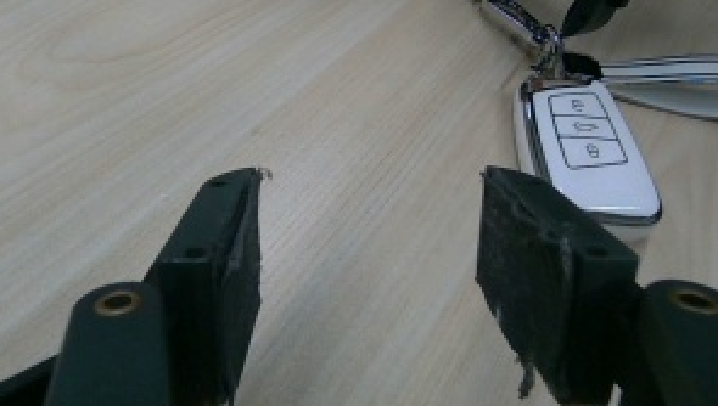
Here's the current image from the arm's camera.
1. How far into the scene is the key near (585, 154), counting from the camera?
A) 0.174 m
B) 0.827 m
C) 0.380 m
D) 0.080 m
A
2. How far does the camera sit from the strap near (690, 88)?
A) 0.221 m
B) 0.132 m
A
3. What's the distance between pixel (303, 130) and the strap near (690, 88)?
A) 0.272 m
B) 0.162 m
B
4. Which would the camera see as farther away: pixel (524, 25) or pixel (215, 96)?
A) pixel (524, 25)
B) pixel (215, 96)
A
